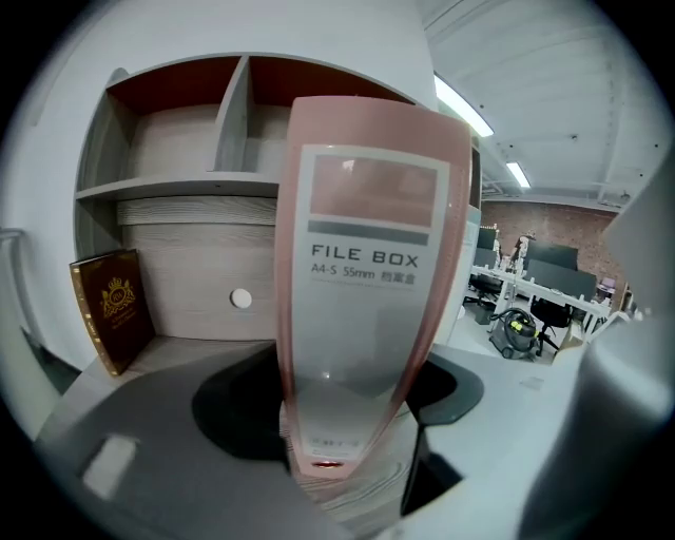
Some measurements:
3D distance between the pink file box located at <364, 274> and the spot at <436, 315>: 0.041 m
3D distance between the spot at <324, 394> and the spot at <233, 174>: 0.237 m
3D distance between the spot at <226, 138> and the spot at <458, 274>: 0.338 m
